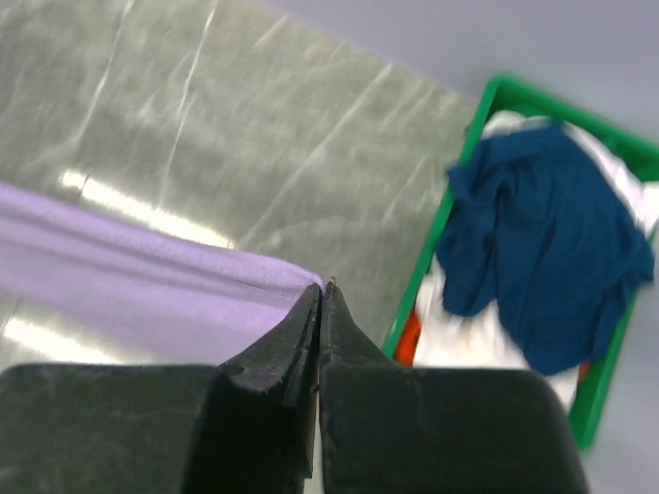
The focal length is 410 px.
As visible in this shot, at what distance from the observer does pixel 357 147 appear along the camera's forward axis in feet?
1.665

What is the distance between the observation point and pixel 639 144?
474 mm

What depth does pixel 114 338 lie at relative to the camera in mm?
449

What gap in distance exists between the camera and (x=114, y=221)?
1.503 feet

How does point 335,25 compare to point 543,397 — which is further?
point 335,25

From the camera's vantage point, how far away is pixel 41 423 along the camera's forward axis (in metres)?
0.031

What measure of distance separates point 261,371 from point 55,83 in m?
0.563

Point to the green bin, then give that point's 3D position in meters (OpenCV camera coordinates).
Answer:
[588,408], at (0.270, 0.176, 0.431)

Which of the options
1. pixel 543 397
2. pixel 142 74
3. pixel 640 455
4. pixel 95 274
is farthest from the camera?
pixel 142 74

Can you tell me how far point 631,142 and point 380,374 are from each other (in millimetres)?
575

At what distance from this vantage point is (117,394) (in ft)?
0.106

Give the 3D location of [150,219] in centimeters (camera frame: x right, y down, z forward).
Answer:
(-21.8, -3.0, 47.0)

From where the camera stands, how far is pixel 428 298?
42.7 cm

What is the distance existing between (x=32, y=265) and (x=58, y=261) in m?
0.029

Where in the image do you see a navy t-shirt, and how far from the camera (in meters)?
(541,257), 0.422 meters

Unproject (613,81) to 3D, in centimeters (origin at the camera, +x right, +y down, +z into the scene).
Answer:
(29.2, -17.3, 42.4)

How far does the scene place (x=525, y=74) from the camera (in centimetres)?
46.2

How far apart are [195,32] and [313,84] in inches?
6.43

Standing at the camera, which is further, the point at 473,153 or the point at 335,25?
the point at 335,25
